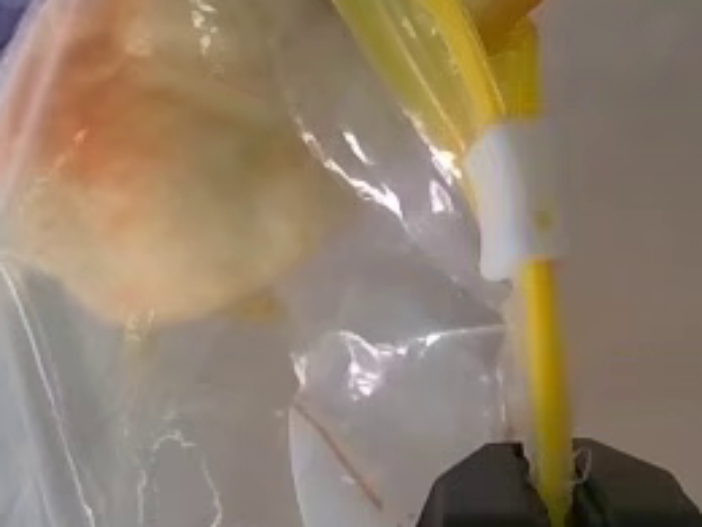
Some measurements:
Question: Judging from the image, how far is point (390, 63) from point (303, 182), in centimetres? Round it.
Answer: 3 cm

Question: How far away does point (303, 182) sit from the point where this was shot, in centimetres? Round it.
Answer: 13 cm

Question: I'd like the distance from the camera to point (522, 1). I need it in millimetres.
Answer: 102 mm

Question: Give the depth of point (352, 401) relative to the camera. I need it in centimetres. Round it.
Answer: 13 cm

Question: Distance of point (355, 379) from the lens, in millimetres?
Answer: 133 mm

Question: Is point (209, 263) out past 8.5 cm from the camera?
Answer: Yes

